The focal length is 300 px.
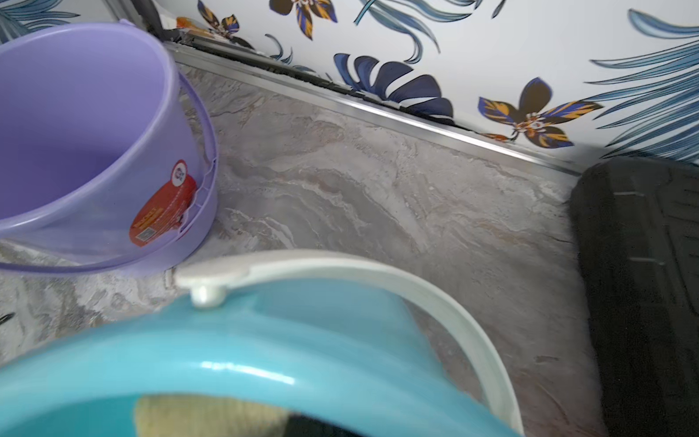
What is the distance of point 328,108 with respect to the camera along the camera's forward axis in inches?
17.86

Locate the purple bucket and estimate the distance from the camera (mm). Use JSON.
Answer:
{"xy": [35, 143], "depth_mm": 274}

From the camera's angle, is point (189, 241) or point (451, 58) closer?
point (189, 241)

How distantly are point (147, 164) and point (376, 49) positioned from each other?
333 mm

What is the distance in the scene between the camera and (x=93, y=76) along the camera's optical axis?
11.03 inches

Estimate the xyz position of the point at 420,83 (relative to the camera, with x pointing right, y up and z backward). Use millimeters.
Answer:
(103, 186, -431)

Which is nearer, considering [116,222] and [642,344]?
[116,222]

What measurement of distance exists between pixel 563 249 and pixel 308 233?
303 millimetres

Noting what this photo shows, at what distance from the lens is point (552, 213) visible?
0.39m

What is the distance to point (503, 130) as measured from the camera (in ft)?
1.46

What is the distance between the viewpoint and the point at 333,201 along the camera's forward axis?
38.7cm

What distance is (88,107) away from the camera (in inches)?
11.63

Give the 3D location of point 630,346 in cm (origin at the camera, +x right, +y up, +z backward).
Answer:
(23.8, -10.0, -27.5)

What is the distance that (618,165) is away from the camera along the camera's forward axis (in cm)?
33.1

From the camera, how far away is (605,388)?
29.4 centimetres

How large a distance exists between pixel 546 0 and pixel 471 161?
0.18 meters

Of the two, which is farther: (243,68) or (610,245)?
(243,68)

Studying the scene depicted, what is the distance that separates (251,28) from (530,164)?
47.7cm
